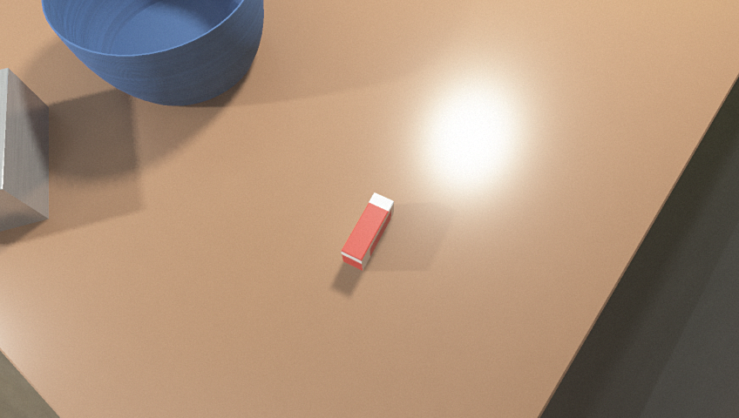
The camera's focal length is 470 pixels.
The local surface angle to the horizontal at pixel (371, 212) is 0 degrees.
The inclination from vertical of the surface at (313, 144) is 90 degrees.
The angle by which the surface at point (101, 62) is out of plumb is 1 degree.
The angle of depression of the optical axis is 65 degrees.
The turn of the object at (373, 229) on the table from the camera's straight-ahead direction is 30 degrees.
